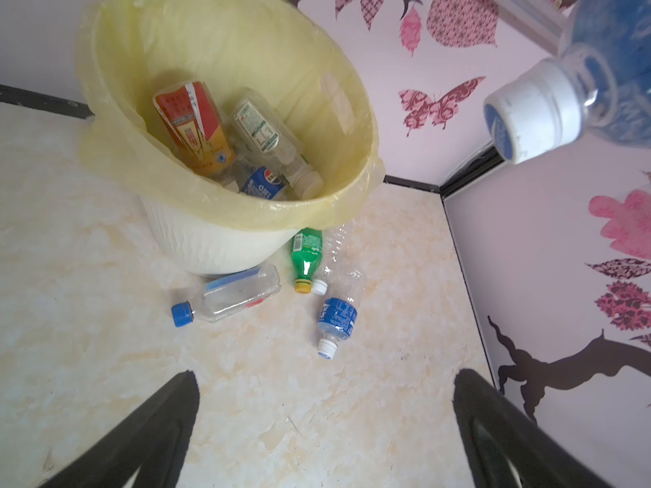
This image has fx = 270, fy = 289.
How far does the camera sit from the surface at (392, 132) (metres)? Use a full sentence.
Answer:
The surface at (392, 132) lies at roughly 0.657 m from the camera.
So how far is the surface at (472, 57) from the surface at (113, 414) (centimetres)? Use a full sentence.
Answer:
A straight line from the surface at (472, 57) to the surface at (113, 414) would be 77.7 cm long.
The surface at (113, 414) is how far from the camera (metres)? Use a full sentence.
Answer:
From where the picture was taken, the surface at (113, 414) is about 0.355 m away.
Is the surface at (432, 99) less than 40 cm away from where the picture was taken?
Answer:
no
